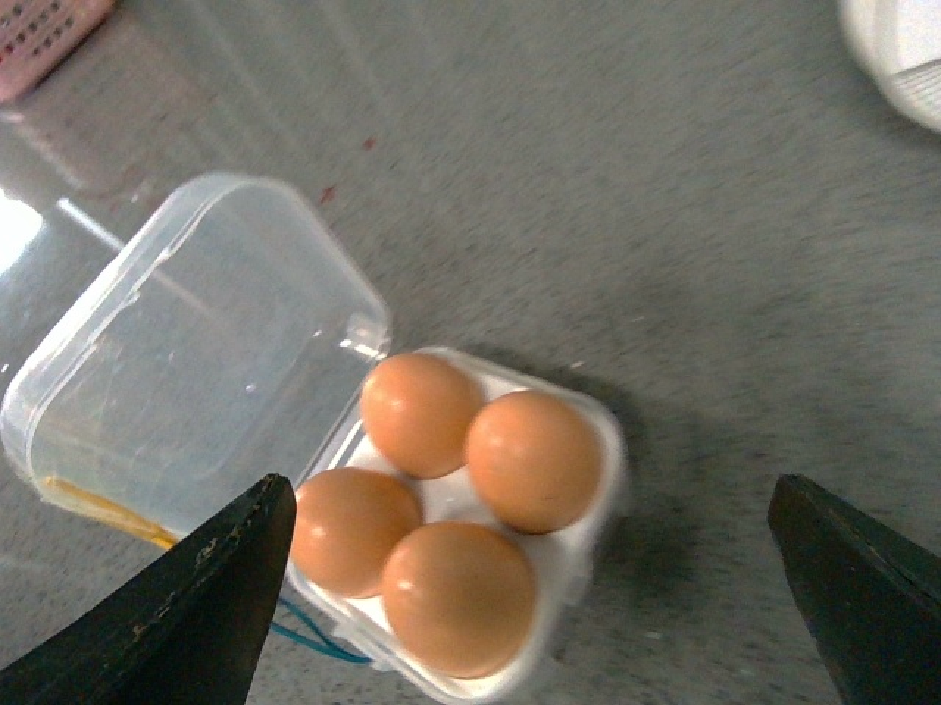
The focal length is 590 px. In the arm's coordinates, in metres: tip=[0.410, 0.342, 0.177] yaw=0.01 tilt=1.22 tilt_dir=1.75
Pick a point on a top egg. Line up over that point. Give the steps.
Top egg: at (419, 404)
Spot straight below the gripper: (639, 630)
Offset right in the picture ≈ -0.052 m
Offset up in the picture ≈ 0.065 m
Picture right, in the arm's axes = (cos(yaw), sin(yaw)) = (cos(0.01), sin(0.01)) = (1.000, 0.010)
Picture up, in the arm's axes = (-sin(yaw), cos(yaw)) = (-0.010, 1.000)
Move = offset right × picture right + offset up × picture up = -0.052 × (1.000, 0.010) + 0.065 × (-0.010, 1.000) = (-0.053, 0.064) m
New position = tip + move = (0.410, 0.342) + (-0.053, 0.064) = (0.357, 0.406) m
Length of the move = √((-0.053)² + 0.064²) = 0.083 m
Lined up before the move (within 0.02 m)? 0.083 ≥ 0.02, so no
